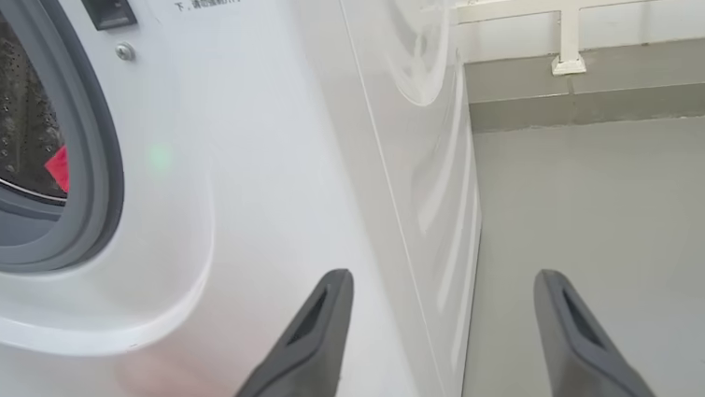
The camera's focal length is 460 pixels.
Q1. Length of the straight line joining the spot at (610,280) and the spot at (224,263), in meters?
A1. 0.501 meters

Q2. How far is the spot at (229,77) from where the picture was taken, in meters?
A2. 0.208 meters

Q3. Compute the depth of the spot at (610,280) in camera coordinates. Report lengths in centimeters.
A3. 56.1 centimeters

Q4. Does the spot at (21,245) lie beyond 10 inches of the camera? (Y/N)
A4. Y

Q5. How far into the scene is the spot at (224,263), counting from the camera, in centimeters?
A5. 29.0 centimeters

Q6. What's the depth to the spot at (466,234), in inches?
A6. 21.0 inches

